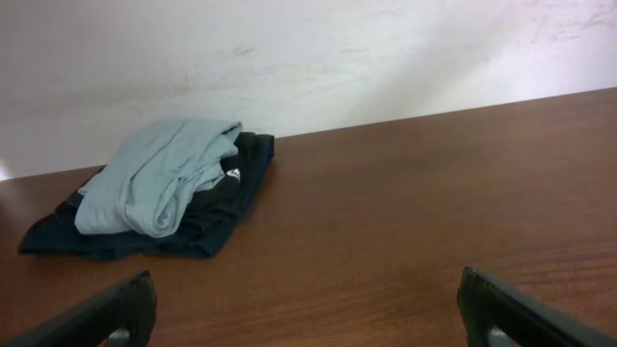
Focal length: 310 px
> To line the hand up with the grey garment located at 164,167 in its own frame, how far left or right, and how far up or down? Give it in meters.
0.180 m left, 0.092 m down
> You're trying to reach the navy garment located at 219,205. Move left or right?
Left
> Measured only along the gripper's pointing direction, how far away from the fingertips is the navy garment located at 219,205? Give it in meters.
0.255 m
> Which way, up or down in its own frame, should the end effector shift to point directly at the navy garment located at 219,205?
Down
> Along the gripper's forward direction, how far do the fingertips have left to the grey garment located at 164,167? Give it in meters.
0.282 m
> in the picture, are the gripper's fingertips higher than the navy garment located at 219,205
No
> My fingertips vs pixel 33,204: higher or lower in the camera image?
Lower
